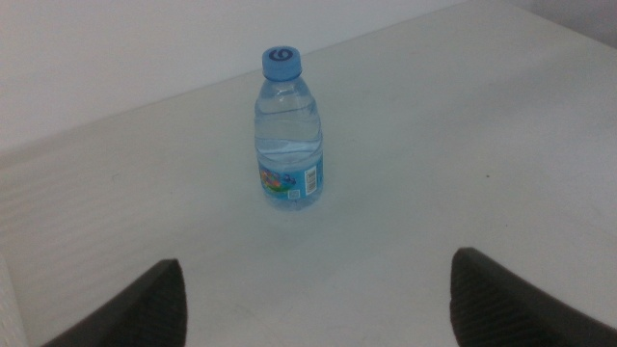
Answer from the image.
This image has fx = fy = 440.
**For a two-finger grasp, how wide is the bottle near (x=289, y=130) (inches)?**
2.4in

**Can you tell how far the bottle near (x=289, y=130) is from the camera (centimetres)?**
38.6cm

